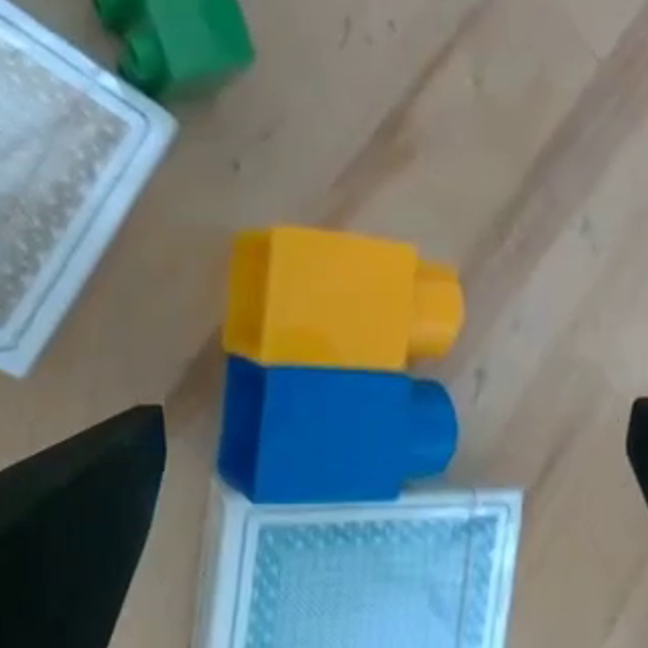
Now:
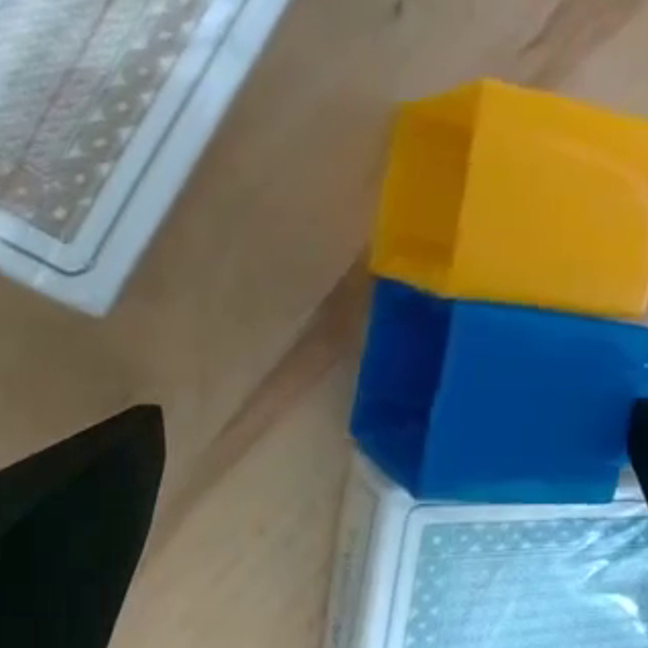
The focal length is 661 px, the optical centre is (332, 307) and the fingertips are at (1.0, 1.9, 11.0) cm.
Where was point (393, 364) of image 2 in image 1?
[236, 408]
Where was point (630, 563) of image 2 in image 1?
[417, 549]
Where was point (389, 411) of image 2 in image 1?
[232, 442]
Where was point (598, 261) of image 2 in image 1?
[369, 334]
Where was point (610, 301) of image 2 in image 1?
[380, 361]
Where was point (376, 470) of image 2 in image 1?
[226, 487]
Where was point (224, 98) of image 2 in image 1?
[109, 233]
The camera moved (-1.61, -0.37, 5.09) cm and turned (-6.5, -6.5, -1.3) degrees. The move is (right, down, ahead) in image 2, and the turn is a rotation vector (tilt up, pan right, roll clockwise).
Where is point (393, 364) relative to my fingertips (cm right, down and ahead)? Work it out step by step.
Match in image 1: (236, 408)
Lens distortion: small
Corrected for the turn = (236, 408) rotated by (6.5, 6.5, 1.3) degrees = (311, 330)
Parallax in x = 311 - 393 = -82 px
Pixels from centre = 311 - 332 = -21 px
Depth = (focal length * move right - pixels from centre * move ahead) / parallax = (661 * (-1.61) - (-21) * 5.09) / (-82) = (-1064.21 - (-106.89)) / (-82) = -957.32 / (-82) = 11.7 cm
Right of the camera = (x - centre x) * depth / focal length = (393 - 332) * 11.7 / 661 = 1.1 cm
Down from the camera = (y - centre y) * depth / focal length = (364 - 307) * 11.7 / 661 = 1.0 cm
From the fingertips = (right, down, depth) - fingertips = (1.1, 1.0, 11.7) - (1.0, 1.9, 11.0) = (0.1, -0.9, 0.7) cm
Is that point where the fingertips would close? maybe
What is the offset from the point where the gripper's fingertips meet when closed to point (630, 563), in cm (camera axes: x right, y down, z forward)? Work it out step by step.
Match in image 1: (417, 549)
Lens distortion: small
Corrected for the turn = (417, 549) rotated by (6.5, 6.5, 1.3) degrees = (486, 474)
Parallax in x = 486 - 630 = -144 px
Pixels from centre = 486 - 332 = 154 px
Depth = (focal length * move right - pixels from centre * move ahead) / parallax = (661 * (-1.61) - 154 * 5.09) / (-144) = (-1064.21 - 783.86) / (-144) = -1848.07 / (-144) = 12.8 cm
Right of the camera = (x - centre x) * depth / focal length = (630 - 332) * 12.8 / 661 = 5.8 cm
Down from the camera = (y - centre y) * depth / focal length = (563 - 307) * 12.8 / 661 = 5.0 cm
From the fingertips = (right, down, depth) - fingertips = (5.8, 5.0, 12.8) - (1.0, 1.9, 11.0) = (4.8, 3.1, 1.8) cm
Is that point where the fingertips would close? no
